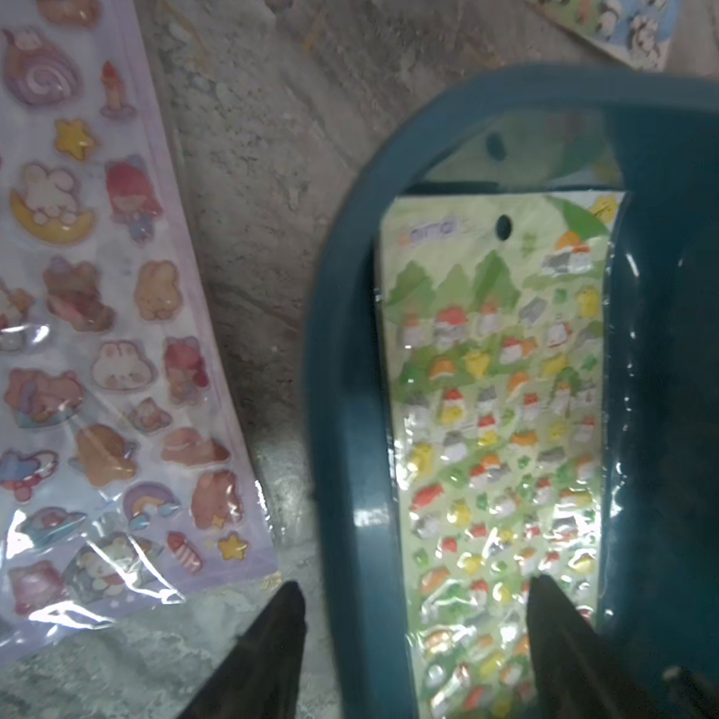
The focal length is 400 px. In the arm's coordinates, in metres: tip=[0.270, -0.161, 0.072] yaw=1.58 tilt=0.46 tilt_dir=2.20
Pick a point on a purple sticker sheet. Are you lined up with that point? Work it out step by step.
Purple sticker sheet: at (39, 349)
Spot straight below the gripper: (357, 481)
Error right in the image ≈ -0.085 m
Error up in the image ≈ 0.052 m
Image right, in the arm's axes = (cos(yaw), sin(yaw)) = (cos(1.58), sin(1.58)) = (-0.009, 1.000)
Image up, in the arm's axes = (-sin(yaw), cos(yaw)) = (-1.000, -0.009)
Move = error right · image right + error up · image up = -0.085 · (-0.009, 1.000) + 0.052 · (-1.000, -0.009) = (-0.051, -0.085) m
Target = tip + move = (0.270, -0.161) + (-0.051, -0.085) = (0.219, -0.246) m
Distance to move = √((-0.051)² + (-0.085)²) = 0.099 m
Lined up (within 0.02 m)? 0.099 ≥ 0.02, so no
